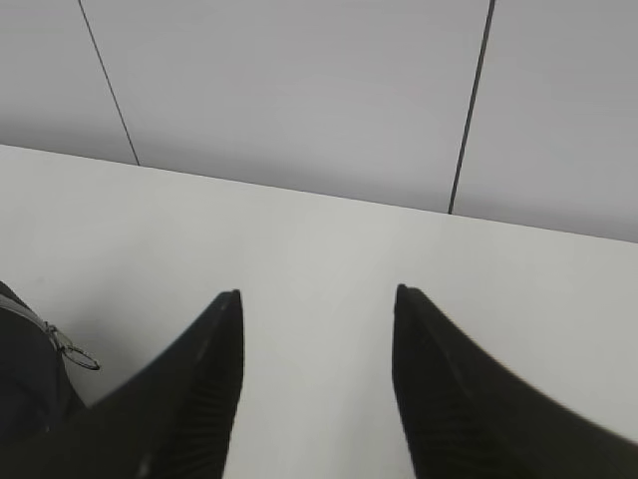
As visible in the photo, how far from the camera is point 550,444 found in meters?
0.062

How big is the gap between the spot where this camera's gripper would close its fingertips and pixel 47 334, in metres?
0.244

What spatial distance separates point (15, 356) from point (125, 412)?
8.94 inches

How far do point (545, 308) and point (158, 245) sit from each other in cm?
38.3

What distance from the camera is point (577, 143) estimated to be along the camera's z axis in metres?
0.445

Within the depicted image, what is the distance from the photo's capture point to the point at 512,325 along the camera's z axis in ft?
1.397

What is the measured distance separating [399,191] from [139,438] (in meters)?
0.502

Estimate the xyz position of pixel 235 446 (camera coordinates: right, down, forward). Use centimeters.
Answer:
(-6.4, 16.9, 36.7)

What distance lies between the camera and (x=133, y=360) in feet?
1.385

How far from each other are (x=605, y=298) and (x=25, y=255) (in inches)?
22.35

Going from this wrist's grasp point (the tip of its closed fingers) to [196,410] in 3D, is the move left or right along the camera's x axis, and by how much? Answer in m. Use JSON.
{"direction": "left", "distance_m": 0.019}

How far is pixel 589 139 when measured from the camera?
1.442ft

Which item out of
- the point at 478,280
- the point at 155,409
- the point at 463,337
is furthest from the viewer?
the point at 478,280

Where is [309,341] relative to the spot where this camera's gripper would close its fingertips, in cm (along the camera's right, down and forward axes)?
(-0.9, 8.0, 30.6)

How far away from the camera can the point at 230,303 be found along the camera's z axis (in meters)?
0.108

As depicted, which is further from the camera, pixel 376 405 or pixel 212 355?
pixel 376 405

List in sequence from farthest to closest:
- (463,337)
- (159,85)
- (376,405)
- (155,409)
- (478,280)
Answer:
(159,85), (478,280), (376,405), (463,337), (155,409)

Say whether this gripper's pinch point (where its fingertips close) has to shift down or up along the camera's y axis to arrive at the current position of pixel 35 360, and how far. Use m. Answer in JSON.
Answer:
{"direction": "down", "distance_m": 0.051}

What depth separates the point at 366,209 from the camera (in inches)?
21.21

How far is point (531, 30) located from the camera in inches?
15.33

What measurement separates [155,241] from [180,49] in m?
0.201

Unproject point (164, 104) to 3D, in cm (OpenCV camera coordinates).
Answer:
(-17.9, -13.3, 56.2)

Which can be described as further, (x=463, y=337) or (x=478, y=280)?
(x=478, y=280)

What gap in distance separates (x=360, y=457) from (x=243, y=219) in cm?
27.6

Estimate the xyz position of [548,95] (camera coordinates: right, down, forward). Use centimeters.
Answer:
(19.5, -10.7, 42.2)

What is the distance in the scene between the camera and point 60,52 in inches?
21.80

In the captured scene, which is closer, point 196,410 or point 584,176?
point 196,410
